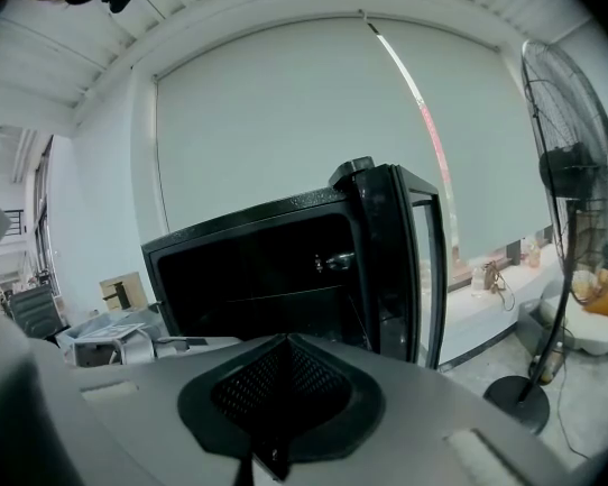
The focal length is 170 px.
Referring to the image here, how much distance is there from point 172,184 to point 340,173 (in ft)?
3.756

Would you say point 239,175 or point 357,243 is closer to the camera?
point 357,243

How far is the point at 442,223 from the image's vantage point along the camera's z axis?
0.373 metres

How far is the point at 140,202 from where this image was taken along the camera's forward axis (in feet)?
2.427

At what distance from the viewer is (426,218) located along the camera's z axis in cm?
39.2

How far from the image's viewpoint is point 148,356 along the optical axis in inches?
3.33

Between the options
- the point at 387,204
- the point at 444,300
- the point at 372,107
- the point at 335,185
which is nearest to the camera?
the point at 387,204

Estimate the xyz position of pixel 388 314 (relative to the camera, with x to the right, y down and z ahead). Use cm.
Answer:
(9.1, 7.5, 16.2)

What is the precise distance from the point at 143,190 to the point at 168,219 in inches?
9.71

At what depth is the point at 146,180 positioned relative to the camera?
0.786 metres

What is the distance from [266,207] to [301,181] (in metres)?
0.655

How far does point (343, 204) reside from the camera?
0.653ft

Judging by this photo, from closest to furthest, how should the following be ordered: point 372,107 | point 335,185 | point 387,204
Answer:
point 387,204 < point 335,185 < point 372,107

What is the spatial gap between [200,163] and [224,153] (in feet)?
0.554

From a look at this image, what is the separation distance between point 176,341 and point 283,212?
18.9 cm

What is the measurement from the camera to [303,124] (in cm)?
77.9

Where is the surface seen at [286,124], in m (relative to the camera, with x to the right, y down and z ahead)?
(-0.082, -0.618, 0.785)

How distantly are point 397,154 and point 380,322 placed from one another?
88.9 centimetres

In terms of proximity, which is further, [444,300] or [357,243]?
[444,300]

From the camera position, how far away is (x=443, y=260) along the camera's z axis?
375mm

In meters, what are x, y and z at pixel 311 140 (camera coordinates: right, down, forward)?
(0.041, -0.509, 0.784)

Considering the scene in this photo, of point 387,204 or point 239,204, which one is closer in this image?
point 387,204

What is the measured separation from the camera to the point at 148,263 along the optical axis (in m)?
0.223
